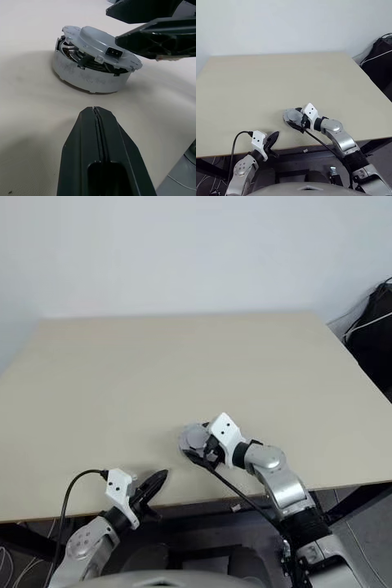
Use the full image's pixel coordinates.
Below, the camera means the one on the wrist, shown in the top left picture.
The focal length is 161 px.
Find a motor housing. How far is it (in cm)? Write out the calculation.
Location: (83, 74)
Opposite edges: (56, 43), (128, 77)
Size in pixels = √((128 - 56)² + (77 - 43)²) = 80 px
Real size ≈ 8.5 cm
Distance from the camera = focal length · real size / size in pixels = 161 · 8.5 / 80 = 17.1 cm
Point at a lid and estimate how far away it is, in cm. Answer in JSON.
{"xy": [106, 43], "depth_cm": 15.4}
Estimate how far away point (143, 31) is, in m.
0.105
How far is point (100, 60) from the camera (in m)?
0.147
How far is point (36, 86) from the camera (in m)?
0.153
